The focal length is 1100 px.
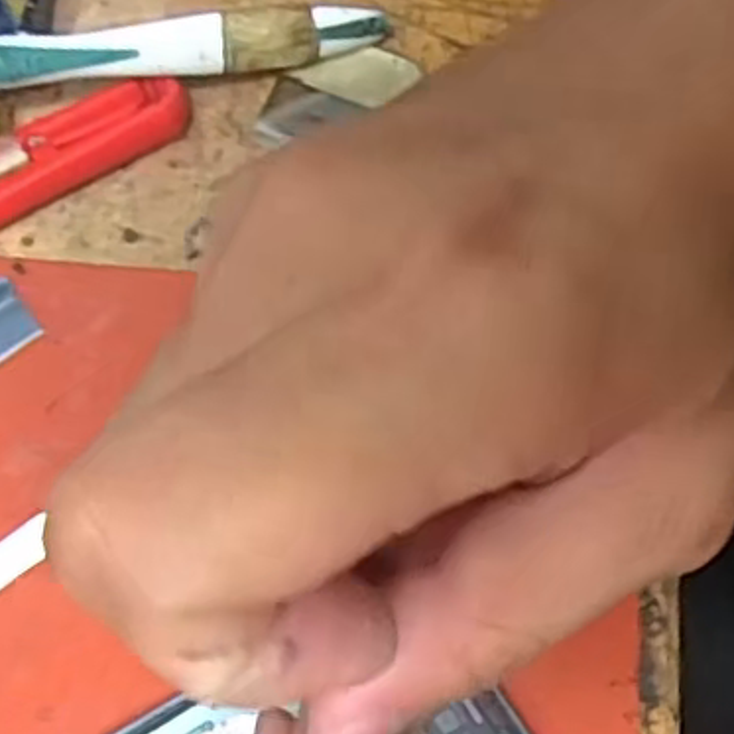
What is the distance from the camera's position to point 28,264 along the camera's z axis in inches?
10.86

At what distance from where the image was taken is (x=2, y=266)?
0.904ft

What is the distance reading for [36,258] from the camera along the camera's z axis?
280mm

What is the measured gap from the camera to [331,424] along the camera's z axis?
113 millimetres

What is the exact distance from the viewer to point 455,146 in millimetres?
135

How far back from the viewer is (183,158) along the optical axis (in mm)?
295

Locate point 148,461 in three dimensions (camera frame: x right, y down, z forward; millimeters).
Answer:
(-22, 10, 112)

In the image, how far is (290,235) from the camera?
13.0cm

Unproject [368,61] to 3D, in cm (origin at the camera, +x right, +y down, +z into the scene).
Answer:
(0.1, -8.0, 30.4)

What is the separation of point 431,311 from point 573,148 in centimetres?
3.4

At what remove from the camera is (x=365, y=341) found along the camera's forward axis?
0.381ft

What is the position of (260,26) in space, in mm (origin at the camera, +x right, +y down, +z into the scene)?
(-27, -85, 290)

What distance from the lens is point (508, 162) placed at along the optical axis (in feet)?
0.438

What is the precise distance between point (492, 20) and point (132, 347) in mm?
136
